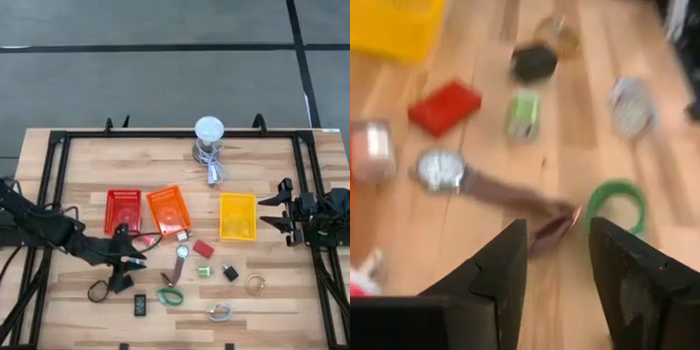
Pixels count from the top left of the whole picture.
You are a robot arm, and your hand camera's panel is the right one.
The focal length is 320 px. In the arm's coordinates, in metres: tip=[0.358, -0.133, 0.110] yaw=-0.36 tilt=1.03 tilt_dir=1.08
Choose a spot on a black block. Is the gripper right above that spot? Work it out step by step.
Black block: pixel (534, 61)
Where the gripper would land: (509, 322)
Error right in the picture: about 0.008 m
Error up in the picture: about 0.241 m
Picture right, in the arm's axes = (cos(yaw), sin(yaw)) = (cos(-0.36), sin(-0.36)) = (0.936, -0.352)
Picture up, in the arm's axes = (-sin(yaw), cos(yaw)) = (0.352, 0.936)
Move = error right * picture right + error up * picture up = 0.008 * (0.936, -0.352) + 0.241 * (0.352, 0.936) = (0.092, 0.223) m
New position = tip + move = (0.358, -0.133) + (0.092, 0.223) = (0.450, 0.090) m
Distance to move = sqrt(0.092^2 + 0.223^2) = 0.241 m
Lined up (within 0.02 m)? 0.241 >= 0.02, so no
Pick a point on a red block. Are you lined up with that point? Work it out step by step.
Red block: pixel (446, 105)
Where the gripper would land: (509, 322)
Error right in the picture: about -0.068 m
Error up in the picture: about 0.172 m
Picture right, in the arm's axes = (cos(yaw), sin(yaw)) = (cos(-0.36), sin(-0.36)) = (0.936, -0.352)
Picture up, in the arm's axes = (-sin(yaw), cos(yaw)) = (0.352, 0.936)
Move = error right * picture right + error up * picture up = -0.068 * (0.936, -0.352) + 0.172 * (0.352, 0.936) = (-0.003, 0.185) m
New position = tip + move = (0.358, -0.133) + (-0.003, 0.185) = (0.355, 0.052) m
Distance to move = sqrt((-0.003)^2 + 0.185^2) = 0.185 m
Lined up (within 0.02 m)? 0.185 >= 0.02, so no
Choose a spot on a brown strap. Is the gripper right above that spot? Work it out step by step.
Brown strap: pixel (441, 170)
Where the gripper would land: (509, 322)
Error right in the picture: about -0.061 m
Error up in the picture: about 0.107 m
Picture right, in the arm's axes = (cos(yaw), sin(yaw)) = (cos(-0.36), sin(-0.36)) = (0.936, -0.352)
Picture up, in the arm's axes = (-sin(yaw), cos(yaw)) = (0.352, 0.936)
Move = error right * picture right + error up * picture up = -0.061 * (0.936, -0.352) + 0.107 * (0.352, 0.936) = (-0.019, 0.122) m
New position = tip + move = (0.358, -0.133) + (-0.019, 0.122) = (0.339, -0.011) m
Distance to move = sqrt((-0.019)^2 + 0.122^2) = 0.123 m
Lined up (within 0.02 m)? 0.123 >= 0.02, so no
